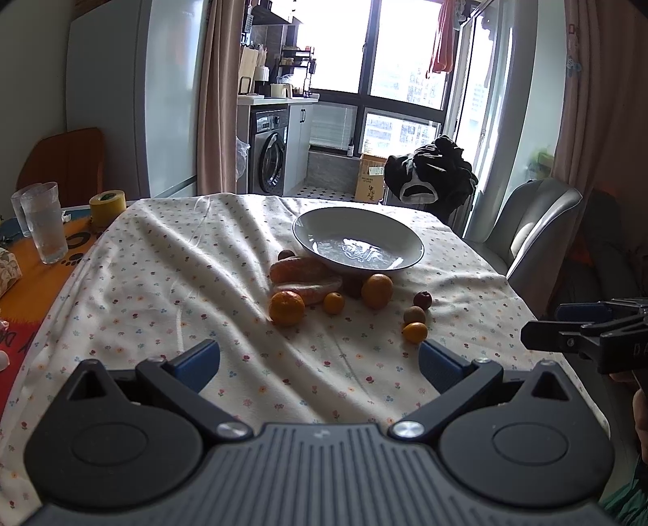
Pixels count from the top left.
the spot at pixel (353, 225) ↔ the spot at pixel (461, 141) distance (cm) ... 192.0
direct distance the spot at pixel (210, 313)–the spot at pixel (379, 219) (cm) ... 34.2
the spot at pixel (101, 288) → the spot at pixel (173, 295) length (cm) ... 11.1
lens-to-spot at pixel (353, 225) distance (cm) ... 53.2
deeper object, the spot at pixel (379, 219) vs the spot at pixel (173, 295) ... spot at pixel (379, 219)
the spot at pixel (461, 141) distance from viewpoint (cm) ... 191.8
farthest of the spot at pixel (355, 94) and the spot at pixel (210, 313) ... spot at pixel (355, 94)
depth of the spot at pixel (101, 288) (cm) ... 32.6
